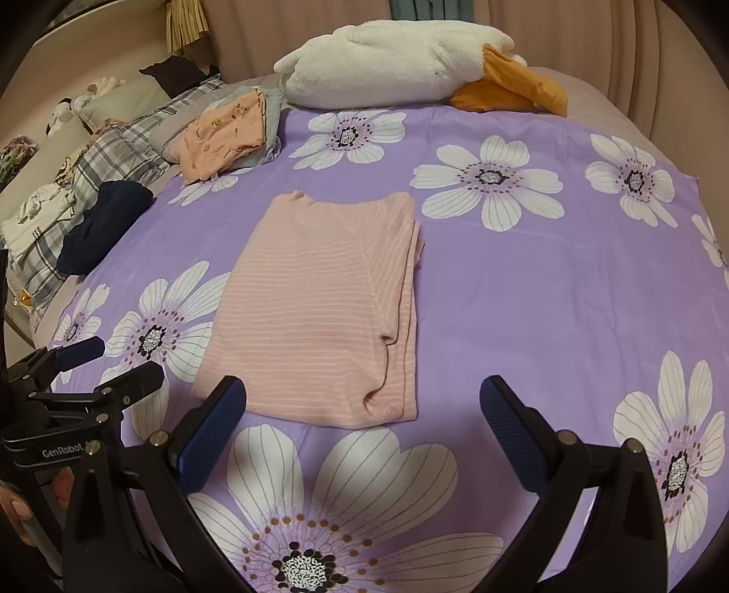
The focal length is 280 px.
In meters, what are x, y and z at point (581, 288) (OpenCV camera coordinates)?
(0.222, -0.010, 0.225)

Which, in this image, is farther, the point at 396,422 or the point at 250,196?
the point at 250,196

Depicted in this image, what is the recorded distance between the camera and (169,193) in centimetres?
56.2

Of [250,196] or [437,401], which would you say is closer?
[437,401]

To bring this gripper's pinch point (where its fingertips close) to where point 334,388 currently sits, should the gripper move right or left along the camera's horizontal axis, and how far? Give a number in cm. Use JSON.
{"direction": "left", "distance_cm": 2.4}

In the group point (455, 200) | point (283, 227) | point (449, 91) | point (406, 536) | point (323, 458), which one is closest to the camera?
point (406, 536)

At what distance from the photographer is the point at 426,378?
202 millimetres

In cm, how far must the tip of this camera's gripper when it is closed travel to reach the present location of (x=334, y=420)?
7.6

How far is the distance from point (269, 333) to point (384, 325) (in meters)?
0.098

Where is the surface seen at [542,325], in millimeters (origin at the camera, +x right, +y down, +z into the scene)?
(156, 25, 211)

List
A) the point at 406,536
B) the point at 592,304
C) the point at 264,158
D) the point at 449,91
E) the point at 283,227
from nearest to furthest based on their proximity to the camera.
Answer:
the point at 406,536 → the point at 592,304 → the point at 283,227 → the point at 449,91 → the point at 264,158

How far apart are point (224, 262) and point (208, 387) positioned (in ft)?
0.599

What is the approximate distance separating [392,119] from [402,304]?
1.389 feet

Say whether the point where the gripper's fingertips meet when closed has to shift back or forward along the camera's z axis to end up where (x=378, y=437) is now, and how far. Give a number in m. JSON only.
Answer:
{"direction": "forward", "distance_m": 0.052}

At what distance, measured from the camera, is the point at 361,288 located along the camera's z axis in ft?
0.747

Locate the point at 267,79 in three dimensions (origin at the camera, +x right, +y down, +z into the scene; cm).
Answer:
(-47.7, -105.8, 98.3)

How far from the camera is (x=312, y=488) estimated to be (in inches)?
6.34

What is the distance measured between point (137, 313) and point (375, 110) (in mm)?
565

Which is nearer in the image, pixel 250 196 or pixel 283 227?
pixel 283 227

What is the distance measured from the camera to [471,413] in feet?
0.589

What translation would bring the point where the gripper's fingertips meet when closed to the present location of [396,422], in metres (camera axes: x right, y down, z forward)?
(0.021, 0.054, 0.057)

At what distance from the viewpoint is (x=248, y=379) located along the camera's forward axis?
211mm

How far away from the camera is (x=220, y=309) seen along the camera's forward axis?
0.802 feet

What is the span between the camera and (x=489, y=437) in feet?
0.546

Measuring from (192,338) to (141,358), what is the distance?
89 mm

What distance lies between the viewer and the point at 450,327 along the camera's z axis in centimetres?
22.6

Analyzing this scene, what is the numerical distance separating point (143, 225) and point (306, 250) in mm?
539
